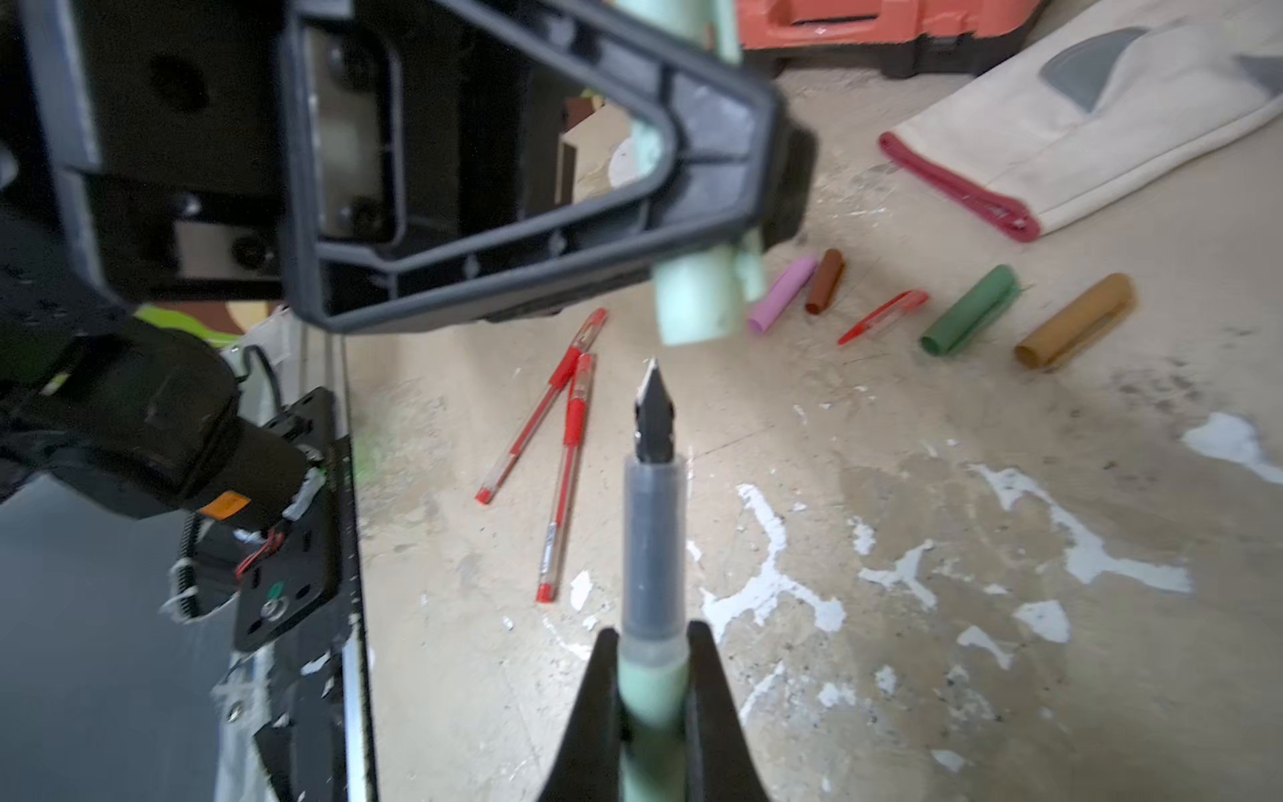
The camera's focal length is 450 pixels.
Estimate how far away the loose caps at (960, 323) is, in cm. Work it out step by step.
Real size ≈ 5.7 cm
Edges: (929, 353), (1015, 274)
Size in pixels = sqrt((1015 - 929)^2 + (353 - 274)^2) = 117 px
Depth = focal length * real size / size in pixels = 450 * 5.7 / 117 = 21.9 cm
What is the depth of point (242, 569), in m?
0.31
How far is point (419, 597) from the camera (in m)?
0.26
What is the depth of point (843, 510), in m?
0.21
